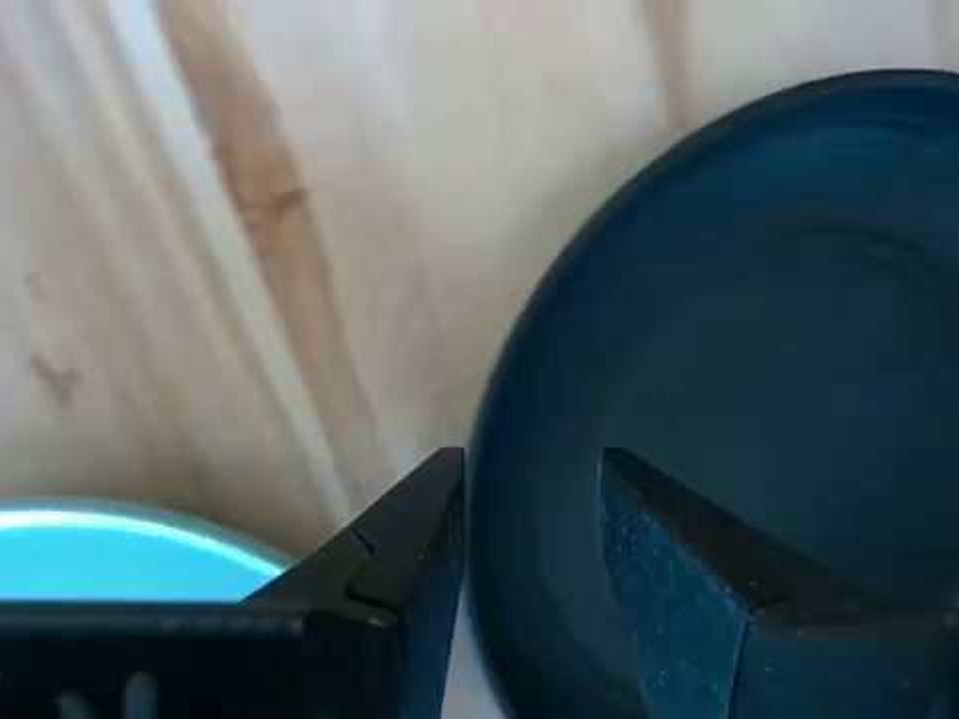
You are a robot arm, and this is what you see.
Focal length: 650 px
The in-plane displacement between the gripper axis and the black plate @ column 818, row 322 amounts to 8.0 cm right and 0.7 cm up.
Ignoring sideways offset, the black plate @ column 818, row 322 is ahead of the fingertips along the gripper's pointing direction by 7.0 cm.
